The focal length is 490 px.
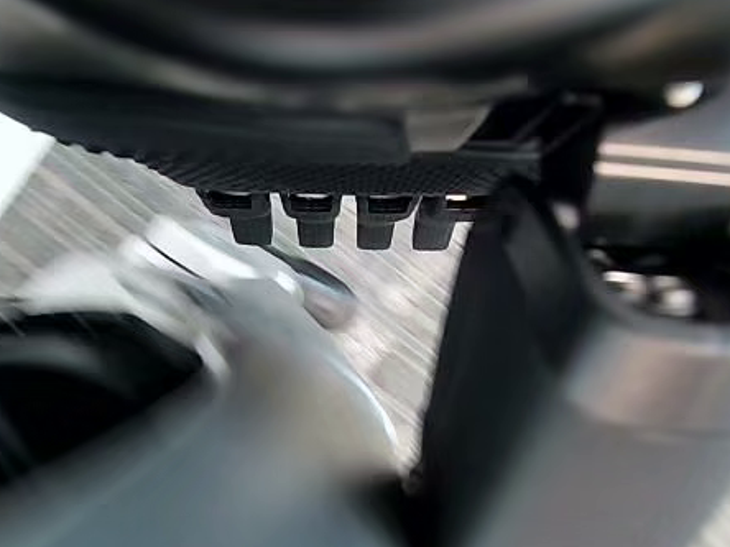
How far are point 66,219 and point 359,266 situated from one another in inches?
14.84

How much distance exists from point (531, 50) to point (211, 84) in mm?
30

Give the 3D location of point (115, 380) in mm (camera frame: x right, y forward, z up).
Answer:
(-44, 85, -19)

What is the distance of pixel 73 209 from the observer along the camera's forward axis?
2.002ft

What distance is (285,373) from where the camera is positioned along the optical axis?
4.29 inches

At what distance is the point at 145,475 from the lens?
0.219ft

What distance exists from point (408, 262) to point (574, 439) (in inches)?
22.29

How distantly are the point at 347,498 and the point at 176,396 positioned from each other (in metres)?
0.04

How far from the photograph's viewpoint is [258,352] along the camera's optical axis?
0.11 metres

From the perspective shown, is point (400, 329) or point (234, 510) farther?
point (400, 329)

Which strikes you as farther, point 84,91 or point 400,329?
point 400,329

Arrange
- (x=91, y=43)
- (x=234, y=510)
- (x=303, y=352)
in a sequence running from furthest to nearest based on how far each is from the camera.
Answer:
(x=303, y=352) → (x=234, y=510) → (x=91, y=43)

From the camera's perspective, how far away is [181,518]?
6.4 cm

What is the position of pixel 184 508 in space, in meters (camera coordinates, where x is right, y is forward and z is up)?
(-0.025, 0.066, -0.032)

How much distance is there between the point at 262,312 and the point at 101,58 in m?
0.19

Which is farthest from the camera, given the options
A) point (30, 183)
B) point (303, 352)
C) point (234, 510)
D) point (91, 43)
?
point (30, 183)

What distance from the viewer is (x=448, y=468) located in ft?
0.23

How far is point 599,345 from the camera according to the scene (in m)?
0.04

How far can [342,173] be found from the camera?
0.07 metres

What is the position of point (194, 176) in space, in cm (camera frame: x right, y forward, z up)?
(-2.7, 7.6, 1.5)

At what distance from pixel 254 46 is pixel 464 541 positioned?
67 mm

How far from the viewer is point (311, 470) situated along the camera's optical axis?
8.5 cm

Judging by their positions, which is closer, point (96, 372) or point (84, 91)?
point (84, 91)
